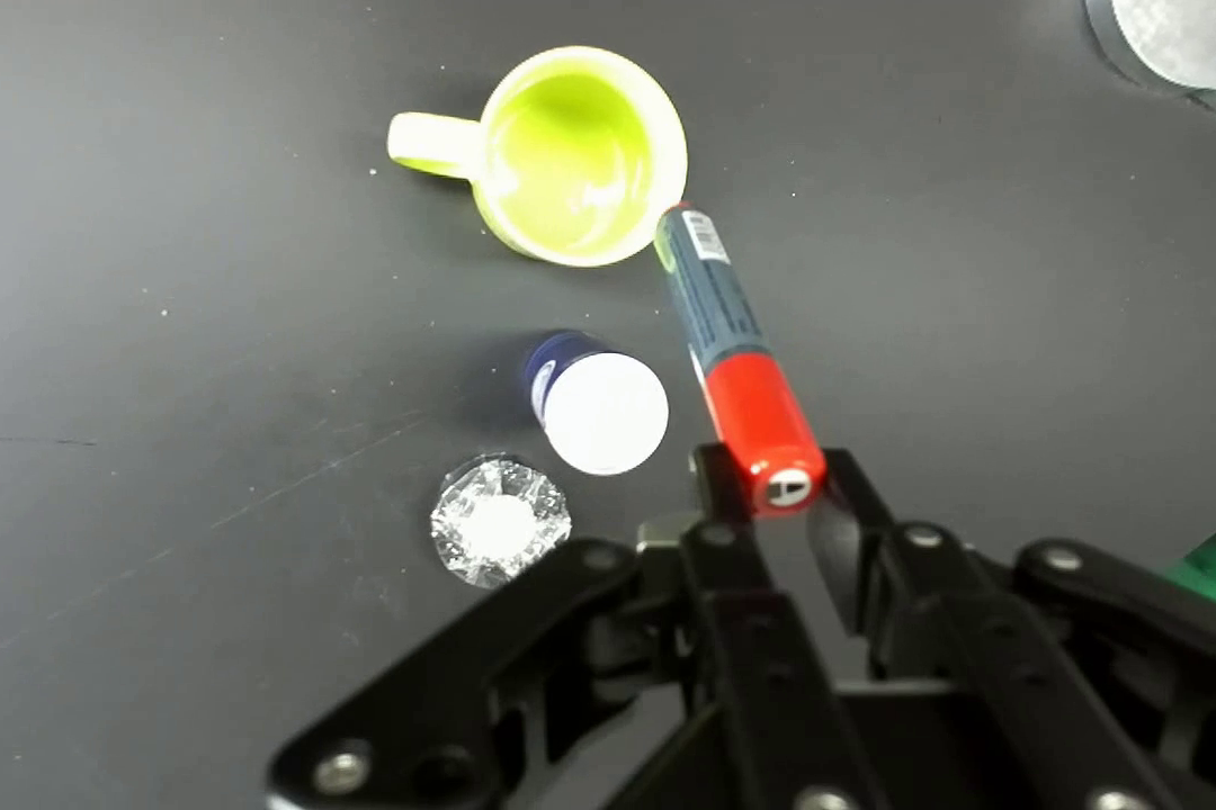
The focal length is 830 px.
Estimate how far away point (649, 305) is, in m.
0.454
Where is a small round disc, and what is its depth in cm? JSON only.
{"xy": [502, 522], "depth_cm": 43.8}
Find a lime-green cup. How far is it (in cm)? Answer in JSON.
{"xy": [580, 168], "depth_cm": 37.6}
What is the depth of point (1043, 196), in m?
0.498
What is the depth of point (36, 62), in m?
0.368
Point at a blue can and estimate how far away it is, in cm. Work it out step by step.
Pixel: (605, 411)
Endpoints: (564, 460), (618, 352)
Size in pixels = sqrt((618 - 564)^2 + (460 - 352)^2) = 121 px
Real size ≈ 5.1 cm
Depth = focal length * real size / size in pixels = 830 * 5.1 / 121 = 35.0 cm
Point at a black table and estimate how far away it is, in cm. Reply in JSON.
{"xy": [186, 451], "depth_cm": 41.4}
